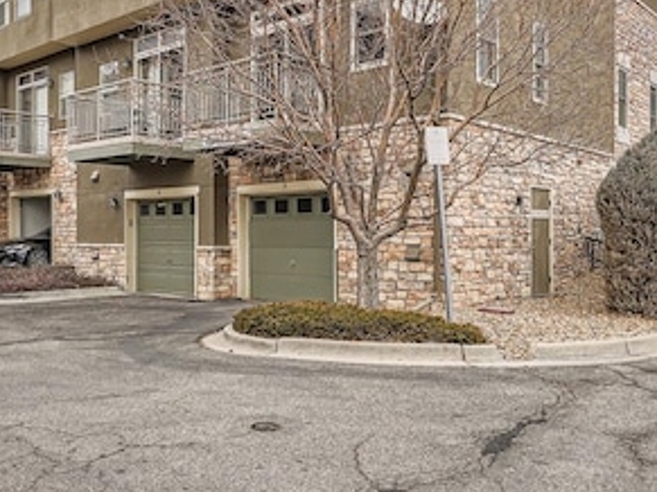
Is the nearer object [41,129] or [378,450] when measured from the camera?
[378,450]

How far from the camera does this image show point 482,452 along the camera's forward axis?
526 cm

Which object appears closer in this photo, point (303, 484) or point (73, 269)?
point (303, 484)

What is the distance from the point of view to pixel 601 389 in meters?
7.35

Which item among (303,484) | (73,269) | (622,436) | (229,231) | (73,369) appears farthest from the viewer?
(73,269)

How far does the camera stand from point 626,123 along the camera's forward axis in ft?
63.6

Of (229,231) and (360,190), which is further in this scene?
(229,231)

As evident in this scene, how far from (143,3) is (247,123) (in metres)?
5.14

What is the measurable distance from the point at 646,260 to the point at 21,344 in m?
9.15

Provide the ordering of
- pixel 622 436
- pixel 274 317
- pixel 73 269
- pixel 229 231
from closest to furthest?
1. pixel 622 436
2. pixel 274 317
3. pixel 229 231
4. pixel 73 269

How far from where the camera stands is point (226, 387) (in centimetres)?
717

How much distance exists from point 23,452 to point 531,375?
17.3 ft

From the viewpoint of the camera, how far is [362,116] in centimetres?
1043

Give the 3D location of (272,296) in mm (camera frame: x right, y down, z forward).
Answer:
(-1232, 1075, 14870)

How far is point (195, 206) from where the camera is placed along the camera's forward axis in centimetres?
1577

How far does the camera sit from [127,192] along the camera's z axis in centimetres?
1716

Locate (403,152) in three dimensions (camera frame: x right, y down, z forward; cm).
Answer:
(119, -155, 1176)

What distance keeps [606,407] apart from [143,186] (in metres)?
12.8

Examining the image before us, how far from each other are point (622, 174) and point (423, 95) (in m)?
3.22

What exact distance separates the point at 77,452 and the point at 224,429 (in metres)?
1.16

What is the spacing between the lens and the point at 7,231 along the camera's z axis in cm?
2194

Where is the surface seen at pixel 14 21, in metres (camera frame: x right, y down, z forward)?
(-9.53, -6.80, 20.55)

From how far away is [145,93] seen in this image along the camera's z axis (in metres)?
15.4
